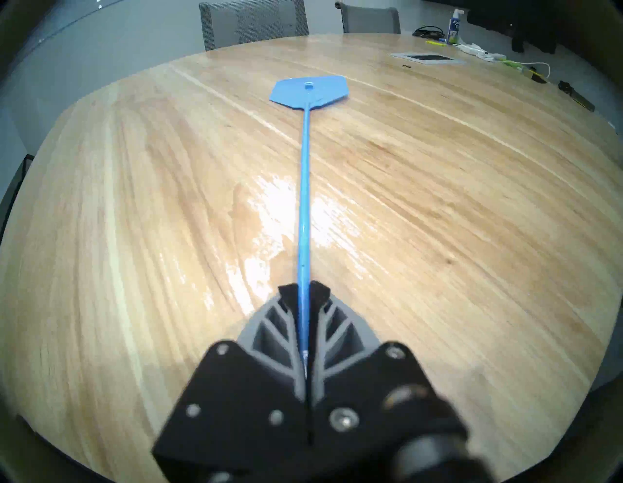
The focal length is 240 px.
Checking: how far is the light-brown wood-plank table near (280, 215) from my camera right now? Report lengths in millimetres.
approximately 155 millimetres
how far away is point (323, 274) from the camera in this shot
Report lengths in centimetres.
approximately 12.6 centimetres
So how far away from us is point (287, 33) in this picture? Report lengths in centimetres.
approximately 92.4 centimetres
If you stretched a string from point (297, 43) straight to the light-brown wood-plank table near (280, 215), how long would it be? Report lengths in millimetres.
approximately 784 millimetres
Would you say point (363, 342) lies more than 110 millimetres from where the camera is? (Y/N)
N
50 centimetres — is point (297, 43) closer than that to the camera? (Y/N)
N
